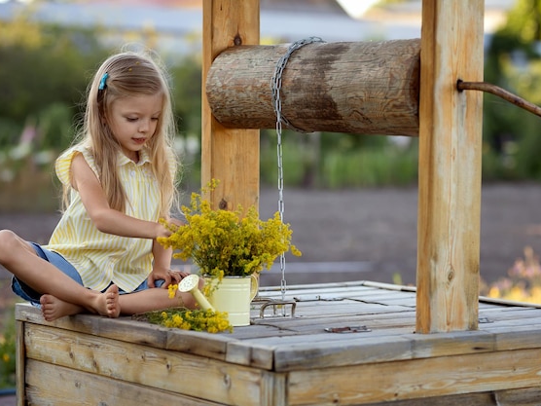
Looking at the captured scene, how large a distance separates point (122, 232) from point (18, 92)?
18.4 m

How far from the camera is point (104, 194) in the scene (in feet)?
20.8

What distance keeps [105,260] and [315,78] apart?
1139 mm

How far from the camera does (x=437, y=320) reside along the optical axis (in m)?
5.42

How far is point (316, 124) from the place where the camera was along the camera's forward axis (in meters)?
6.23

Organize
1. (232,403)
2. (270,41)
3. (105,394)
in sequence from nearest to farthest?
(232,403), (105,394), (270,41)

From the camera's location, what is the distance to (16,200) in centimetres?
1987

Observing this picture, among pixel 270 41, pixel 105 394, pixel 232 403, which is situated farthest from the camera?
pixel 270 41

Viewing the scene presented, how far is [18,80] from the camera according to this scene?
954 inches

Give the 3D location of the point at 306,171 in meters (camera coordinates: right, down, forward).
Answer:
(0.57, -0.49, 26.18)

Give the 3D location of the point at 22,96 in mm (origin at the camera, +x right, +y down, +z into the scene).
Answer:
(-3539, -1516, 23979)

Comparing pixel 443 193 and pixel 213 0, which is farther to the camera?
pixel 213 0

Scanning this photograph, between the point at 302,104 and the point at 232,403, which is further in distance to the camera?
the point at 302,104

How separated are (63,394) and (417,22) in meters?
40.6

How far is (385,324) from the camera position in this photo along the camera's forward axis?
5.84 m

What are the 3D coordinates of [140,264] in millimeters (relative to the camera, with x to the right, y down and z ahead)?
(-520, 245, 6722)

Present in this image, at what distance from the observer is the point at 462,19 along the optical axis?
17.7 feet

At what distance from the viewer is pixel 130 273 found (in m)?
6.66

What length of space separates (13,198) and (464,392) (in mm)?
14922

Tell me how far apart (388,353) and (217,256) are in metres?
0.84

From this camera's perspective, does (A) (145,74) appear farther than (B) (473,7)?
Yes

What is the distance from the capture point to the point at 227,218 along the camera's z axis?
5.70 metres

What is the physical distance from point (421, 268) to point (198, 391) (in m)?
0.83
